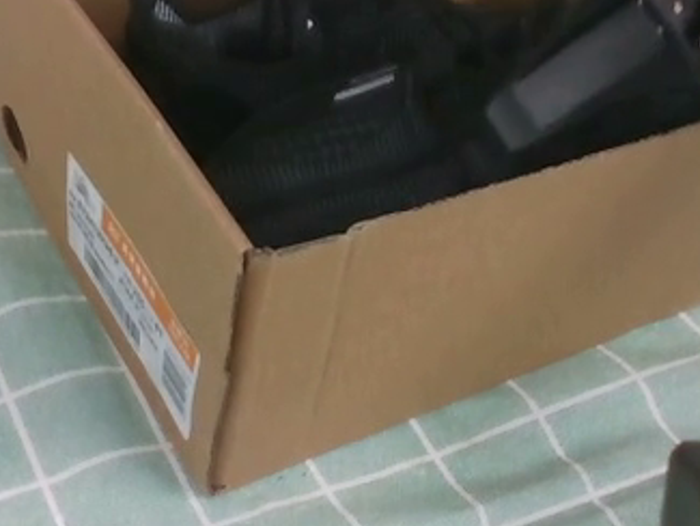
Is distance camera to pixel x=449, y=356 smaller than 90 cm? Answer yes or no.

yes

please estimate depth for pixel x=89, y=443
Report lengths in centimetres. Leave out the unit.

46.6

Measure how far pixel x=89, y=443 and pixel x=341, y=216 are from each other. Report lengths in centimetres. Leave out the unit.

12.2

Can you tell how far pixel x=328, y=486 is from the camera? Report lengths in centimetres. Leave out the unit.

47.2

